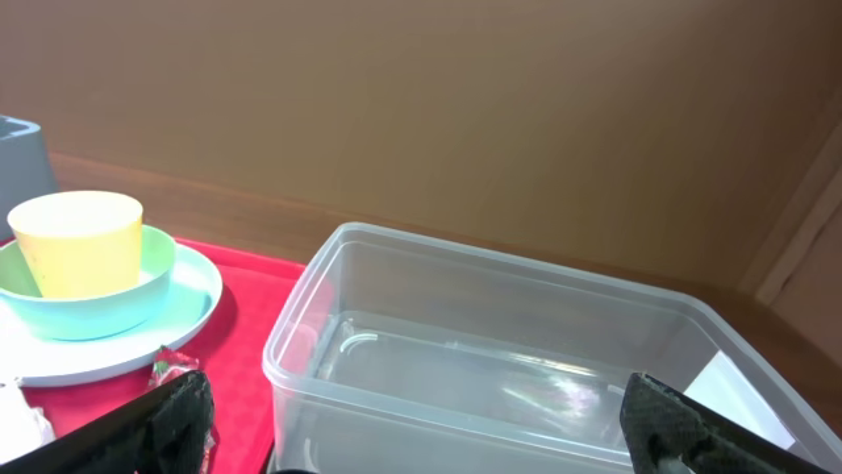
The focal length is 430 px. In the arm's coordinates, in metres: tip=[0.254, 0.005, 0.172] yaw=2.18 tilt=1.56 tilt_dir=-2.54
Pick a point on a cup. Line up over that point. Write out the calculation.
Cup: at (83, 244)
Spot straight below the gripper: below the image
Error right in the image ≈ -0.211 m
Error up in the image ≈ 0.186 m
Image right, in the arm's axes = (cos(yaw), sin(yaw)) = (cos(2.18), sin(2.18)) = (-0.572, 0.820)
Image up, in the arm's axes = (-sin(yaw), cos(yaw)) = (-0.820, -0.572)
Move = error right * image right + error up * image up = -0.211 * (-0.572, 0.820) + 0.186 * (-0.820, -0.572) = (-0.032, -0.279) m
Goal = tip + move = (0.254, 0.005) + (-0.032, -0.279) = (0.222, -0.274) m
Distance to move = sqrt((-0.032)^2 + (-0.279)^2) = 0.281 m
Lined up already (within 0.02 m)? 0.281 >= 0.02, so no
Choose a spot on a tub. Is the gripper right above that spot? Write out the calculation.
Tub: at (526, 344)
Spot straight below the gripper: below the image
Error right in the image ≈ 0.133 m
Error up in the image ≈ 0.236 m
Image right, in the arm's axes = (cos(yaw), sin(yaw)) = (cos(2.18), sin(2.18)) = (-0.572, 0.820)
Image up, in the arm's axes = (-sin(yaw), cos(yaw)) = (-0.820, -0.572)
Move = error right * image right + error up * image up = 0.133 * (-0.572, 0.820) + 0.236 * (-0.820, -0.572) = (-0.270, -0.026) m
Goal = tip + move = (0.254, 0.005) + (-0.270, -0.026) = (-0.016, -0.021) m
Distance to move = sqrt((-0.270)^2 + (-0.026)^2) = 0.271 m
Lined up (within 0.02 m)? 0.271 >= 0.02, so no
